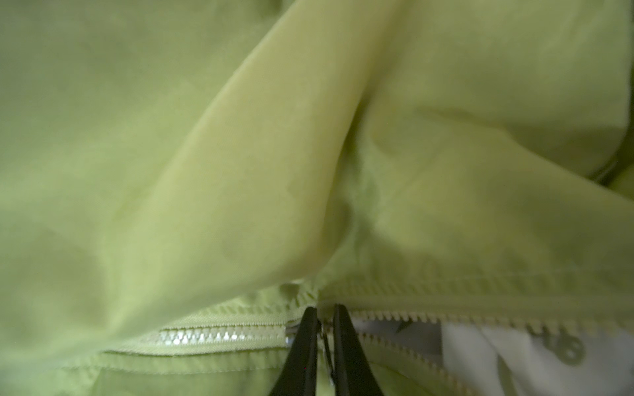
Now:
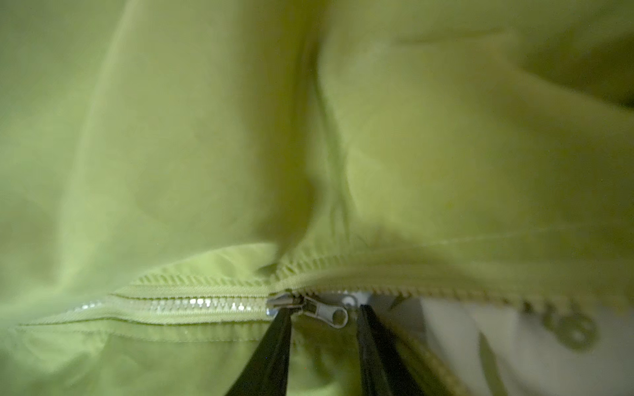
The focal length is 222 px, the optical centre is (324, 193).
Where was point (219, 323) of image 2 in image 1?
[233, 351]
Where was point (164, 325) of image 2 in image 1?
[173, 356]
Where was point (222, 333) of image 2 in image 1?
[238, 362]
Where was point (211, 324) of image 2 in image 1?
[225, 353]
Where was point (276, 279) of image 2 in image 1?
[296, 305]
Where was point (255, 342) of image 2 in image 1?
[273, 369]
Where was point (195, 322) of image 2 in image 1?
[208, 352]
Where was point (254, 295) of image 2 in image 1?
[272, 323]
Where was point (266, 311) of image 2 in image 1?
[285, 338]
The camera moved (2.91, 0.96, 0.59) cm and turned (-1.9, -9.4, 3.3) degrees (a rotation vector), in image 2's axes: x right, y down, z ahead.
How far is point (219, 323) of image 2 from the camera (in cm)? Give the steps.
In image 1: (233, 351)
Lens distortion: small, but non-square pixels can throw off triangulation
Depth by eye ≈ 10.2 cm
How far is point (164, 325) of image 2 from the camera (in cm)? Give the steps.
In image 1: (173, 356)
Lens distortion: small, but non-square pixels can throw off triangulation
Depth by eye ≈ 10.5 cm
